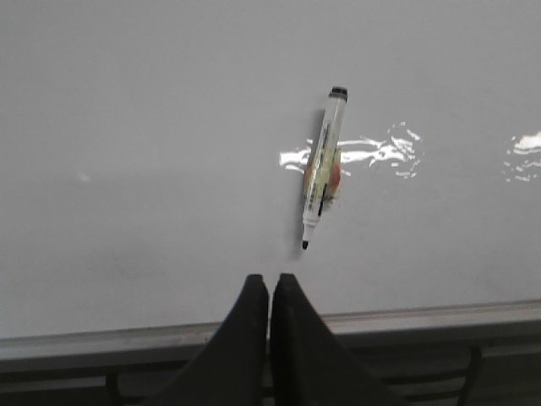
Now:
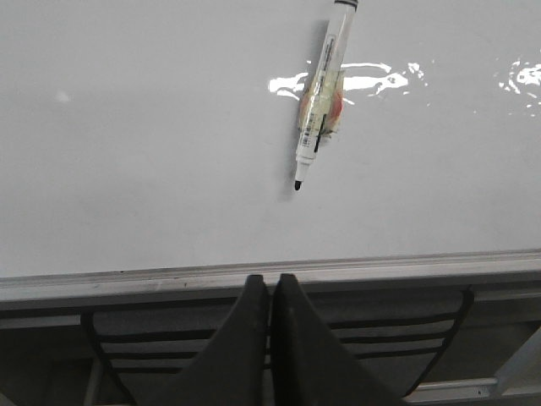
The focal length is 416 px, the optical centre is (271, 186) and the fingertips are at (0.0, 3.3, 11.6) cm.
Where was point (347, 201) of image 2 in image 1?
[349, 259]
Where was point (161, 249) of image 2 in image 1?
[184, 306]
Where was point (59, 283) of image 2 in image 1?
[92, 340]
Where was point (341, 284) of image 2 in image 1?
[348, 337]
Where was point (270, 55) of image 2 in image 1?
[278, 136]
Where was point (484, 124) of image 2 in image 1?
[468, 189]
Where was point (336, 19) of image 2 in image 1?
[331, 108]
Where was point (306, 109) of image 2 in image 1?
[309, 180]
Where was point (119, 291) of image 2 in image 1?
[147, 346]
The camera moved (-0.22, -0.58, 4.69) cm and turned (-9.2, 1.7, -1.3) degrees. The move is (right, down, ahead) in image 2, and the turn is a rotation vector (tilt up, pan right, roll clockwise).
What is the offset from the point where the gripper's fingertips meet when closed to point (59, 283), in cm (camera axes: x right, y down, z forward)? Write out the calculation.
Match in image 1: (92, 340)
Lens distortion: small
With the camera's turn undone = (92, 340) rotated by (9.2, -1.7, 1.3) degrees = (83, 265)
Disparity in x = 83 - 59 = 24 px
Pixels from centre = 83 - 271 = -188 px
Depth = (focal length × move right - pixels from centre × move ahead) / disparity = (416 × (-0.22) - (-188) × 4.69) / 24 = (-91.52 - (-881.72)) / 24 = 790.2 / 24 = 32.9 cm
Right of the camera ≈ -16.5 cm
Down from the camera ≈ 7.6 cm
From the fingertips = (right, down, depth) - fingertips = (-16.5, 7.6, 32.9) - (0.0, 3.3, 11.6) = (-16.5, 4.3, 21.3) cm
Between the fingers? no
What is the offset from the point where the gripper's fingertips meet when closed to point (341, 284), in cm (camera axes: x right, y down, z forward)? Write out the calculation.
Match in image 1: (348, 337)
Lens distortion: small, but there's too little parallax to triangulate reliably
Depth ≈ 33.7 cm
Right of the camera = (x - centre x) × depth / focal length = (341 - 271) × 33.7 / 416 = 5.7 cm
Down from the camera = (y - centre y) × depth / focal length = (284 - 186) × 33.7 / 416 = 7.9 cm
From the fingertips = (right, down, depth) - fingertips = (5.7, 7.9, 33.7) - (0.0, 3.3, 11.6) = (5.7, 4.6, 22.1) cm
Between the fingers? no
